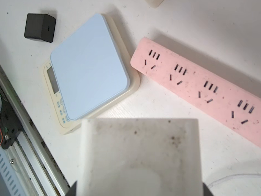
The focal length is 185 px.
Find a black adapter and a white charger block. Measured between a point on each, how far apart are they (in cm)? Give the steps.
Black adapter: pixel (40, 28), depth ~ 35.3 cm
White charger block: pixel (139, 175), depth ~ 7.4 cm
Offset in the image plane ~ 23.5 cm
Depth offset = 35.3 - 7.4 = 27.9 cm
Distance = sqrt(offset in the image plane**2 + depth offset**2) = sqrt(23.5**2 + 27.9**2) = 36.5 cm
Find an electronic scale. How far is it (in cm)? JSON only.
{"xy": [87, 69], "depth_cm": 29.3}
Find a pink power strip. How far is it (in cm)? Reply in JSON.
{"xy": [224, 94], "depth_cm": 21.7}
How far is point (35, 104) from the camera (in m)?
0.39
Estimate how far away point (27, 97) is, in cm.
39.8
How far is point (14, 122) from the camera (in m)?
0.40
